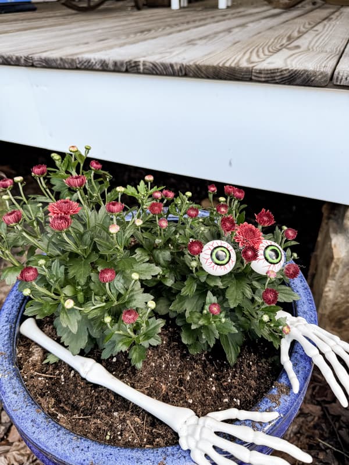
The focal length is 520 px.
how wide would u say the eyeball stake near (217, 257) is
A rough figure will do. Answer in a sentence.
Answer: The width of the eyeball stake near (217, 257) is 41mm.
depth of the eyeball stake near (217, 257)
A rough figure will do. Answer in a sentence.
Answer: The camera sees the eyeball stake near (217, 257) at a depth of 593mm.
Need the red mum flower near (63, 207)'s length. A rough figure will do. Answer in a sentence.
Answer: A ruler laid along the red mum flower near (63, 207) would read about 36mm.
